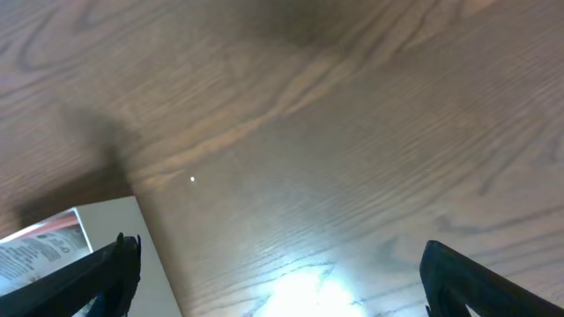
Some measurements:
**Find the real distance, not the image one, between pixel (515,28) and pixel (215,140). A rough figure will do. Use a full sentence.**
Taking depth into account, pixel (515,28) and pixel (215,140) are 35 centimetres apart.

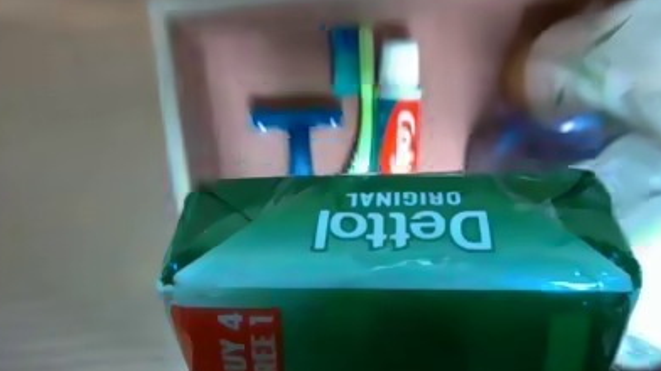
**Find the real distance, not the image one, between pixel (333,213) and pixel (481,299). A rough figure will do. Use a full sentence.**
Taking depth into account, pixel (333,213) and pixel (481,299) are 2 centimetres apart.

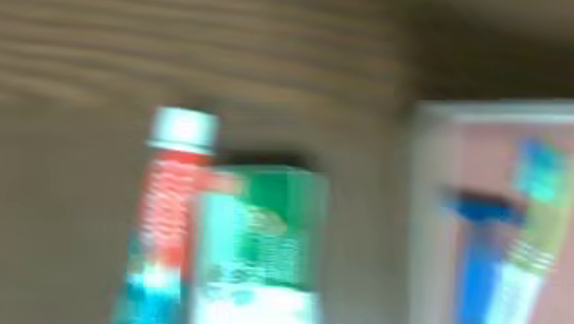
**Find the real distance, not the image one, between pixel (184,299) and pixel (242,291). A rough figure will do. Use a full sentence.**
Taking depth into account, pixel (184,299) and pixel (242,291) are 5 centimetres apart.

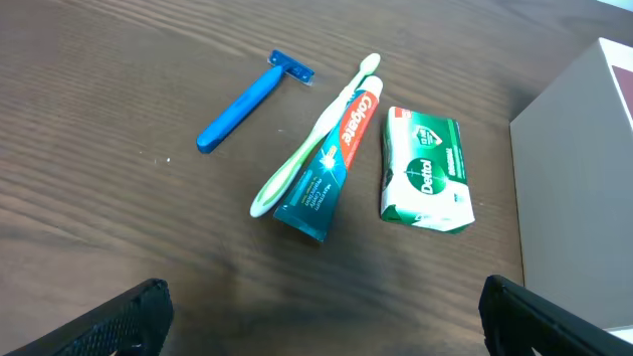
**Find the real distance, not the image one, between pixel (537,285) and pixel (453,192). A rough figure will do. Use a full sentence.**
Taking depth into account, pixel (537,285) and pixel (453,192) are 8 centimetres apart.

